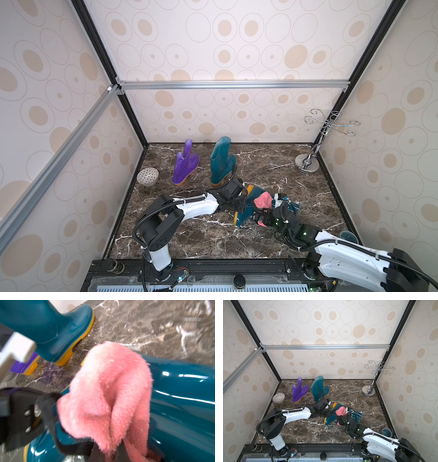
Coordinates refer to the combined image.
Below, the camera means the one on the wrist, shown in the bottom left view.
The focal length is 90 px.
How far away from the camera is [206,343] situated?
0.156 metres

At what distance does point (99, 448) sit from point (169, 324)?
0.260 meters

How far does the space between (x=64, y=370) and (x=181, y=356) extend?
12.78 inches

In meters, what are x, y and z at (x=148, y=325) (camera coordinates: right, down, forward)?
(0.104, -0.130, 0.226)

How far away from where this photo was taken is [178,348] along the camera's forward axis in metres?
0.174

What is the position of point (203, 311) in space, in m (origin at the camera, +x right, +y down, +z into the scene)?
(0.195, -0.132, 0.178)

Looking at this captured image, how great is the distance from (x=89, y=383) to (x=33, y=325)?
27.1 cm

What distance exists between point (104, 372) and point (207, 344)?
20.3 cm

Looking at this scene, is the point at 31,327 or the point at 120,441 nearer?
the point at 120,441

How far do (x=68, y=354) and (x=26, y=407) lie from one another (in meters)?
0.235

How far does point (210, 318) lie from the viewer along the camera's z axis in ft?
0.545

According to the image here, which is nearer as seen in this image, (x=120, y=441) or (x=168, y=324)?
(x=120, y=441)

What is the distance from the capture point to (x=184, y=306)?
200 millimetres

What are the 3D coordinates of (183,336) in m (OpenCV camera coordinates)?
(0.154, -0.083, 0.177)

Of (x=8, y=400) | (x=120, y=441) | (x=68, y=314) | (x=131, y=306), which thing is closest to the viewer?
(x=120, y=441)

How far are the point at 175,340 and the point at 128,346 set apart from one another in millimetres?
100

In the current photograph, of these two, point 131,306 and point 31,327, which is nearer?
point 31,327

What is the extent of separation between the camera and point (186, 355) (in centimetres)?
16.3

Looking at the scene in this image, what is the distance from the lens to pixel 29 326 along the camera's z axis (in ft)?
0.751

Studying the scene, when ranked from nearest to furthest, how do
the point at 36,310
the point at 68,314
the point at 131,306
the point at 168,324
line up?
the point at 168,324 < the point at 36,310 < the point at 131,306 < the point at 68,314

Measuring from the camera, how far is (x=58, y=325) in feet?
0.907

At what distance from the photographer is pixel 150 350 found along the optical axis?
199mm

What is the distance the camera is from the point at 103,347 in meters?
0.079
